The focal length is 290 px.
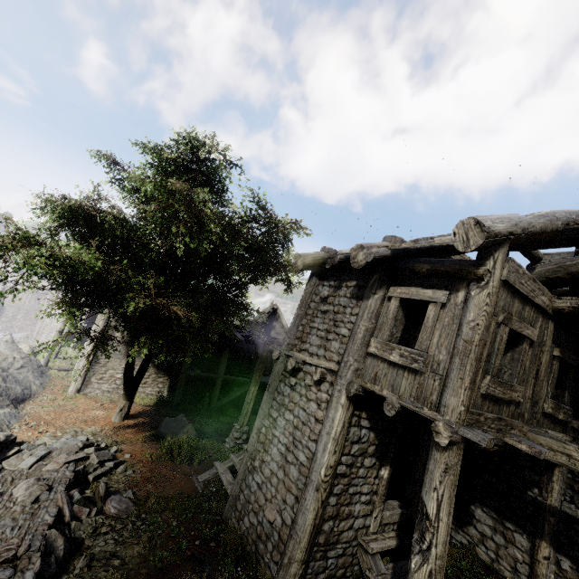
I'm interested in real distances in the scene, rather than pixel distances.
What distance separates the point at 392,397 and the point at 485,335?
1896mm

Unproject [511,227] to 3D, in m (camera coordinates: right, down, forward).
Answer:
(3.70, -1.03, 4.82)

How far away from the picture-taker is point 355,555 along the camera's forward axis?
6328mm

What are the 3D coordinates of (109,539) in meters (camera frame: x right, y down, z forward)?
(-4.15, 5.78, 6.69)

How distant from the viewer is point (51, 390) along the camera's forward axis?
54.5 ft

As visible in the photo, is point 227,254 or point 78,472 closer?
point 78,472

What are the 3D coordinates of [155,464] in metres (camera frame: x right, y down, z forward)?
(-4.84, 6.31, 10.43)

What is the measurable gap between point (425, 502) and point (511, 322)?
3.29m

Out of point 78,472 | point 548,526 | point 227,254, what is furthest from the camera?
point 227,254

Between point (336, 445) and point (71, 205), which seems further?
point (71, 205)

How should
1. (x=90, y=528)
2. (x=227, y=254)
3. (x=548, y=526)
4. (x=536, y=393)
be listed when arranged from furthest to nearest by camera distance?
(x=227, y=254)
(x=90, y=528)
(x=548, y=526)
(x=536, y=393)

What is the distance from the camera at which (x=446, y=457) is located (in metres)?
4.31

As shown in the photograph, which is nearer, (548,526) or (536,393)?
(536,393)

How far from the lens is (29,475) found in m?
7.94

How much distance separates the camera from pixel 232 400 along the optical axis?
21578 mm

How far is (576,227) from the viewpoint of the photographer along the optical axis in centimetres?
642

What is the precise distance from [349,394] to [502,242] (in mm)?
3959

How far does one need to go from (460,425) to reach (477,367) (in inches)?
37.0

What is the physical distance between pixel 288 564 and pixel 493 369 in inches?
210

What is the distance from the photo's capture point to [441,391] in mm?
4781

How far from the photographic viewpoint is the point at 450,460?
14.1 feet

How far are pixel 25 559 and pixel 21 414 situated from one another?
33.2 feet

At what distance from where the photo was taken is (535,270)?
6328mm
